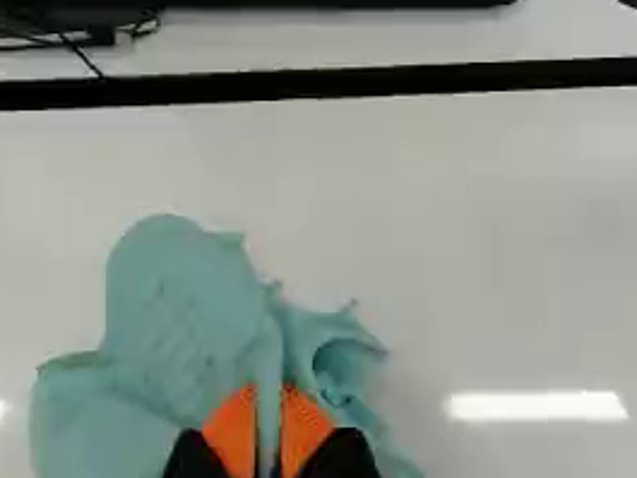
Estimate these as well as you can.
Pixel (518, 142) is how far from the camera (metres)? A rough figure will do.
About 0.41 m
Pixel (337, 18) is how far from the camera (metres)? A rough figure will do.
About 0.49 m
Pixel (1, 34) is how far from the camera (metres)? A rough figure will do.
About 0.44 m
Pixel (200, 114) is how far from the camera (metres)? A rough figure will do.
About 0.42 m
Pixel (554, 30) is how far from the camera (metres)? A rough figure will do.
About 0.49 m
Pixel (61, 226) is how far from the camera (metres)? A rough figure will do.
About 0.35 m
